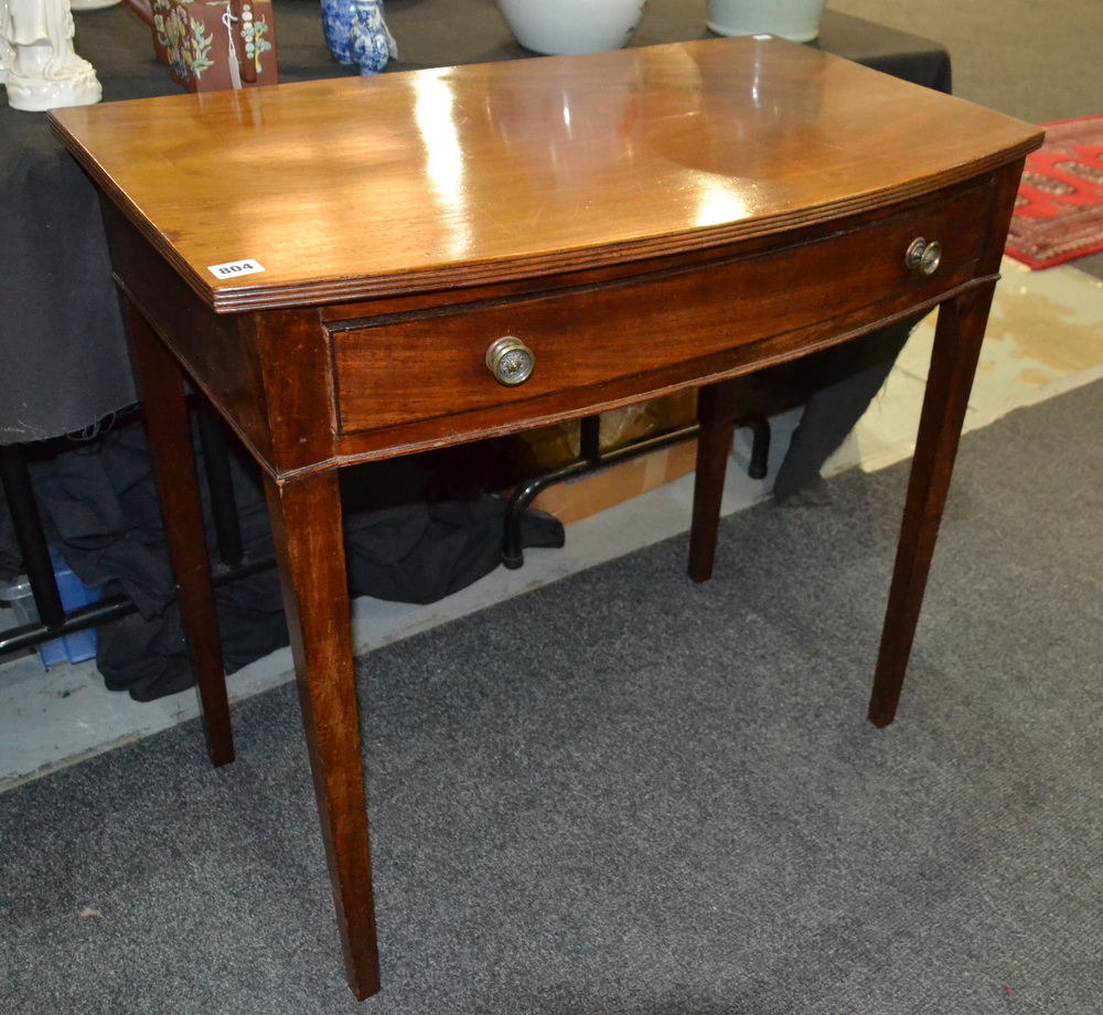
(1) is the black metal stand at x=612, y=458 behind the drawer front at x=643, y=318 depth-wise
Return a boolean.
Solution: true
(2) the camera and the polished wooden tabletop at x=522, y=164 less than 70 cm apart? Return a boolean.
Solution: false
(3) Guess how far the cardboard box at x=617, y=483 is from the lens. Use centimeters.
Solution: 274.2 cm
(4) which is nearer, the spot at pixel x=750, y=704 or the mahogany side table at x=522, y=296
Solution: the mahogany side table at x=522, y=296
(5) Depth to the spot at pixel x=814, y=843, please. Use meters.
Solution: 2.095 m
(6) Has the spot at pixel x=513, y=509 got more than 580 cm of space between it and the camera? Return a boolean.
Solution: false
